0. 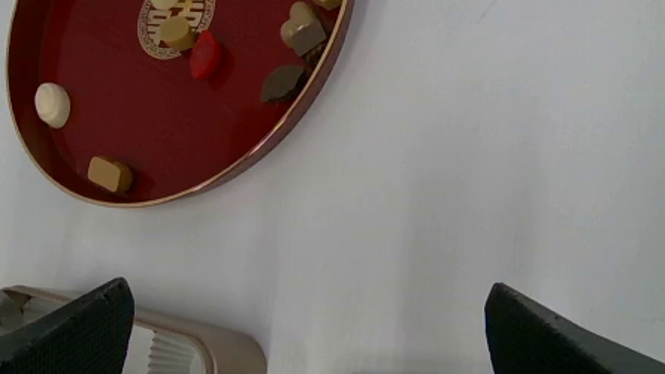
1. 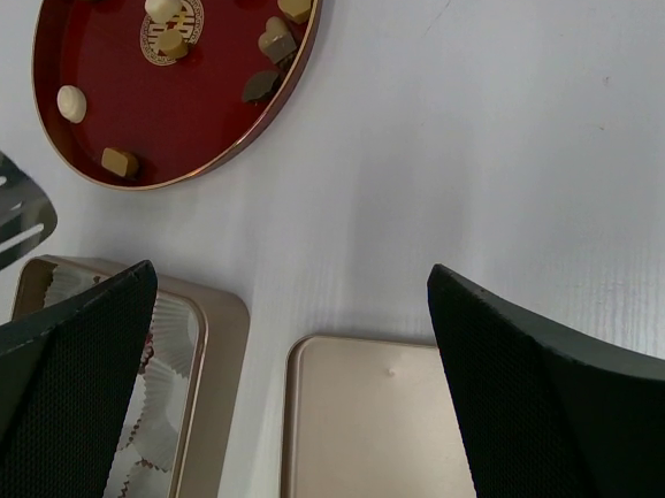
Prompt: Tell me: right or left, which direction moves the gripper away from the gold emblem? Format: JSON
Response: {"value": "right"}

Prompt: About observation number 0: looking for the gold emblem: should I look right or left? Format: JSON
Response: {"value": "left"}

